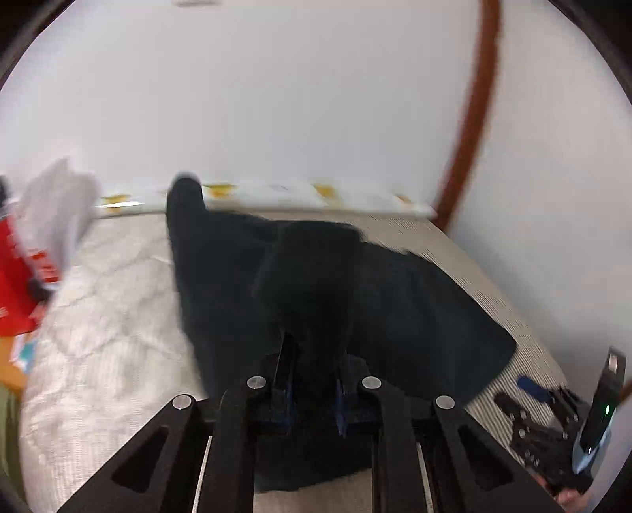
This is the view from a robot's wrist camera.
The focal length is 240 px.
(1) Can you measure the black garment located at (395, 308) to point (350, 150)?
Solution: 38.2 cm.
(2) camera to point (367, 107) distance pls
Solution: 44.5 cm.
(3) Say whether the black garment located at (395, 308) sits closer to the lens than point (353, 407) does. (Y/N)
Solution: N.
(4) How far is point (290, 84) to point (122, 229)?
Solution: 43.6 cm.
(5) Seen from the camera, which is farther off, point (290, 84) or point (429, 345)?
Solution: Point (290, 84).
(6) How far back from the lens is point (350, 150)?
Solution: 51.1 cm.
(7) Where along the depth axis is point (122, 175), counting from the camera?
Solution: 38.0 cm.
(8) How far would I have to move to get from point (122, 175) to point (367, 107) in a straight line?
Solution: 56.1 cm.
